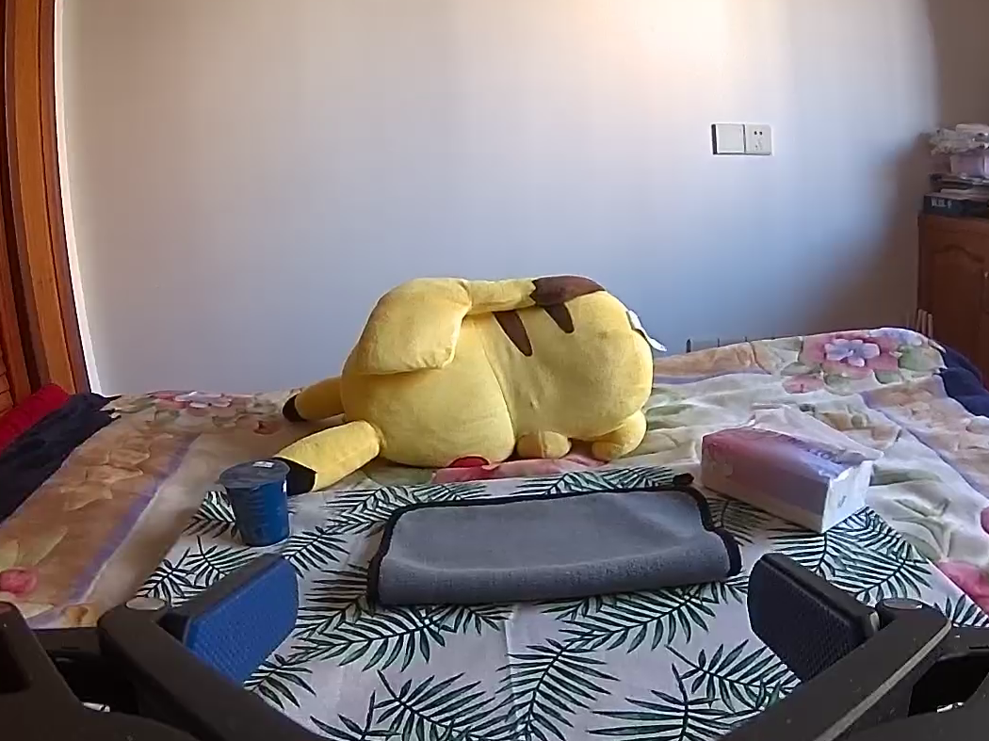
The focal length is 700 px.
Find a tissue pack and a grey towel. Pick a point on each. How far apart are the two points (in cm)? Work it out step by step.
Tissue pack: pixel (786, 476), depth ≈ 60.7 cm
Grey towel: pixel (555, 547), depth ≈ 58.3 cm
Difference in the image plane ≈ 21.9 cm
Depth difference = 60.7 − 58.3 = 2.4 cm
Distance = √(difference in the image plane² + depth difference²) = √(21.9² + 2.4²) = 22.0 cm
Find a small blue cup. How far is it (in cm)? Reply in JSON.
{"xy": [255, 500], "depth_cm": 59.8}
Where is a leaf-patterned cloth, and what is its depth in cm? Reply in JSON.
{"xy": [484, 679], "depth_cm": 43.0}
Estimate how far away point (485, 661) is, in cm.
45.1
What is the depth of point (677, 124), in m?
1.722
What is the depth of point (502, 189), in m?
1.755
